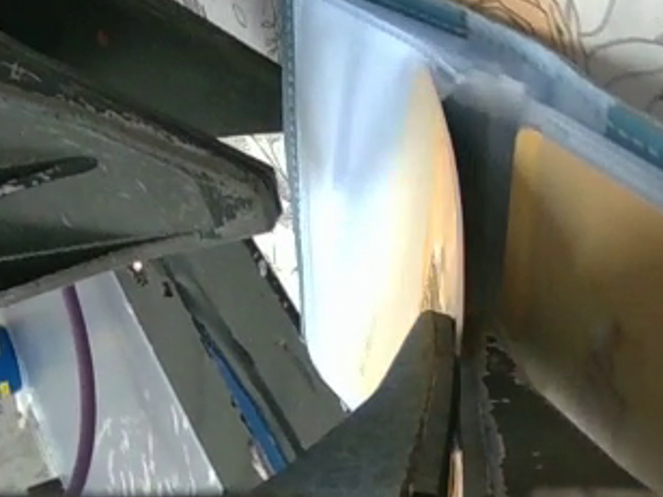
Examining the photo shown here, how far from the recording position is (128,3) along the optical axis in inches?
8.18

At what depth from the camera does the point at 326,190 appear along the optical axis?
0.199 metres

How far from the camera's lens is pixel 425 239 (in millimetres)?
168

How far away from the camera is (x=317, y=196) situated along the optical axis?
0.203 metres

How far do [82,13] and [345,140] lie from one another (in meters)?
0.069

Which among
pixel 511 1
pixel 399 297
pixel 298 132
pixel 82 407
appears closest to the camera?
pixel 511 1

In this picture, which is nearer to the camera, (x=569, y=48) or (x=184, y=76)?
(x=569, y=48)

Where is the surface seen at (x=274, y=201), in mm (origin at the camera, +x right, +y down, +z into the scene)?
(-11, -10, 192)

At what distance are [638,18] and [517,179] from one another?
29 millimetres

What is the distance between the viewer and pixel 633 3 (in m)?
0.125

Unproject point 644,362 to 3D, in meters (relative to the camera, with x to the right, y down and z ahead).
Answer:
(0.042, 0.015, 0.119)

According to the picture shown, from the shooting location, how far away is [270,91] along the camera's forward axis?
215 mm

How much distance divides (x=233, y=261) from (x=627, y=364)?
0.183 m

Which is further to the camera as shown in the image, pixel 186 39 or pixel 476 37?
pixel 186 39

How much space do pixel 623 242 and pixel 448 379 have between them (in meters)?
0.030

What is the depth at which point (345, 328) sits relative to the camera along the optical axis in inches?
8.07

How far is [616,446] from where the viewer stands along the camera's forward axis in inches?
5.03

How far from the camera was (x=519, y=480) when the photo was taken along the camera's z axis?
0.078 metres

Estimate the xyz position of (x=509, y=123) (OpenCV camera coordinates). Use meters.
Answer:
(0.027, -0.019, 0.140)

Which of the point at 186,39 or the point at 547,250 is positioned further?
the point at 186,39

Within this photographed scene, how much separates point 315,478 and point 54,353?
0.565 m

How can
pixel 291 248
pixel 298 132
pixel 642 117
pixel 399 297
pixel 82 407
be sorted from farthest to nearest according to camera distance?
pixel 82 407 > pixel 291 248 > pixel 298 132 > pixel 399 297 > pixel 642 117

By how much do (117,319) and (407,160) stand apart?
29.8 centimetres
